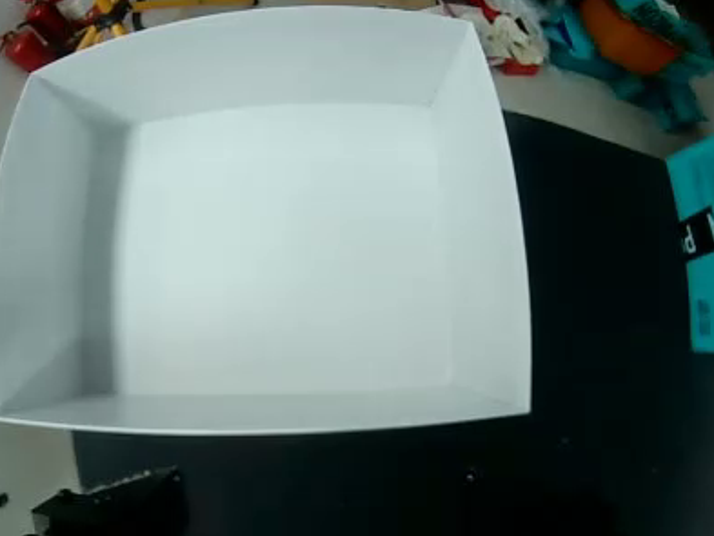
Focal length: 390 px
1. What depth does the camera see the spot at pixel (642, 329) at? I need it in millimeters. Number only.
379
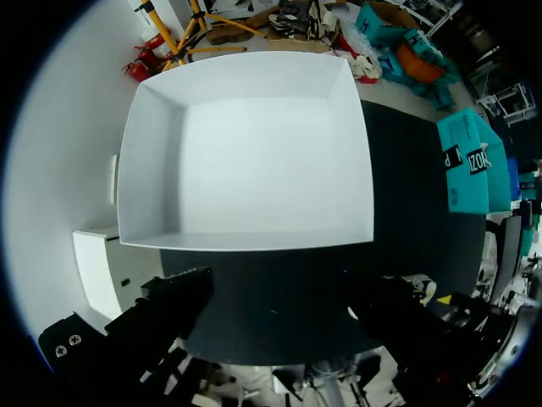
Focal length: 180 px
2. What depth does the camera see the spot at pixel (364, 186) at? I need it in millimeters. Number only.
222
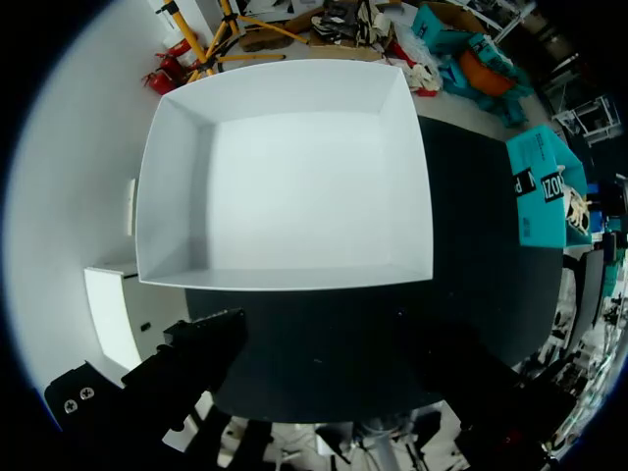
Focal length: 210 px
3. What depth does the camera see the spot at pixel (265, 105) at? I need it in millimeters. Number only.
305
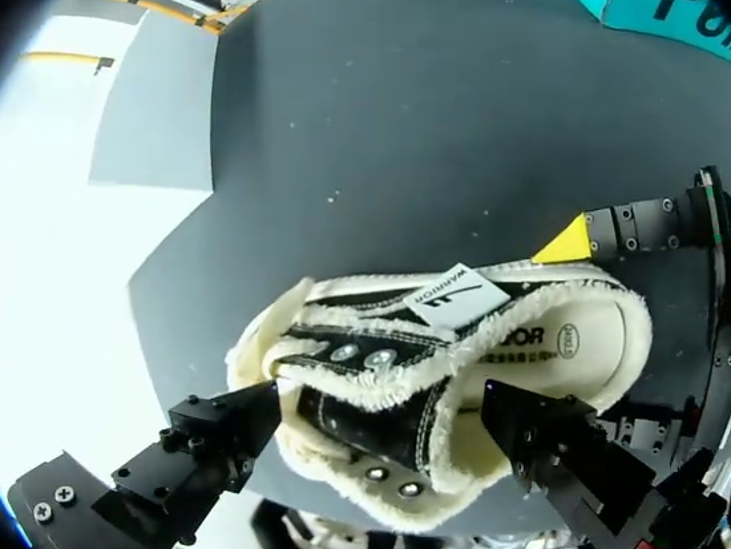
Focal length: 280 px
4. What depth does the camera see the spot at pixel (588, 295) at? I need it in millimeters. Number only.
90
